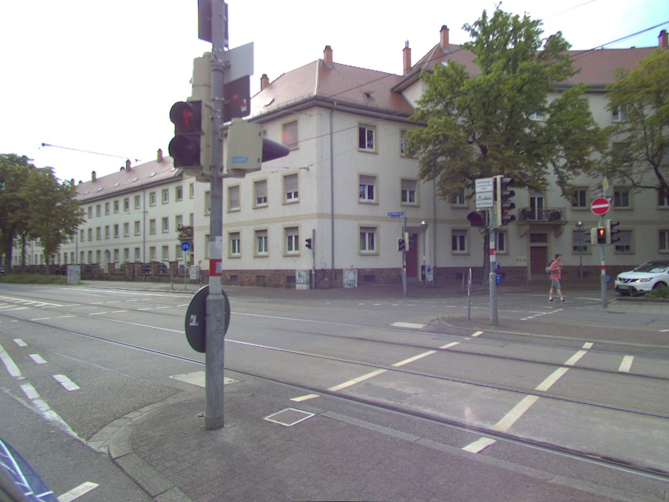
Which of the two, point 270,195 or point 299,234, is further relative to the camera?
point 270,195

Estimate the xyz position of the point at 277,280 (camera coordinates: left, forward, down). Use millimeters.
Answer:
(3369, 24873, 1678)

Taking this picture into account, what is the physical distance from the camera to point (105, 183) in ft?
204

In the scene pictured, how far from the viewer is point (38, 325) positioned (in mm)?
10825

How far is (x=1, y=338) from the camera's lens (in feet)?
28.2

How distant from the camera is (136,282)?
35.8 metres

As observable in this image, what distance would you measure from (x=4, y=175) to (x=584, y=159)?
50061mm

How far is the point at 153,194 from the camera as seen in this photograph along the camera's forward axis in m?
47.1

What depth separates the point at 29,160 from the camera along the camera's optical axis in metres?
46.9

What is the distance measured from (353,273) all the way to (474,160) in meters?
8.80

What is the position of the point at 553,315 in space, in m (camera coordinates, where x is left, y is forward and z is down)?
(-6.20, 11.70, 1.77)

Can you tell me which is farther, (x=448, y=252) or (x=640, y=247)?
(x=640, y=247)

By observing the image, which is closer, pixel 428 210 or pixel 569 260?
pixel 428 210

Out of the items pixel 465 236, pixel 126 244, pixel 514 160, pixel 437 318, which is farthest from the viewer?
pixel 126 244

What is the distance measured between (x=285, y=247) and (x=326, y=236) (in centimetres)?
293

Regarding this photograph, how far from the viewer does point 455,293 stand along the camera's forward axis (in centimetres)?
2088

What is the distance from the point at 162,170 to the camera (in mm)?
49837

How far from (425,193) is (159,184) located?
31254mm

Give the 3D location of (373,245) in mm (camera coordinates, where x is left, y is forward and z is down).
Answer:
(-2335, 25134, -310)

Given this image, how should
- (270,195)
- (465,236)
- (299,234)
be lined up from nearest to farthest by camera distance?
1. (299,234)
2. (270,195)
3. (465,236)

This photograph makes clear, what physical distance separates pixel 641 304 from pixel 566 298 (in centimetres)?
319

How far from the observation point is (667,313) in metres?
12.4

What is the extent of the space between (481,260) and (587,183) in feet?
31.4
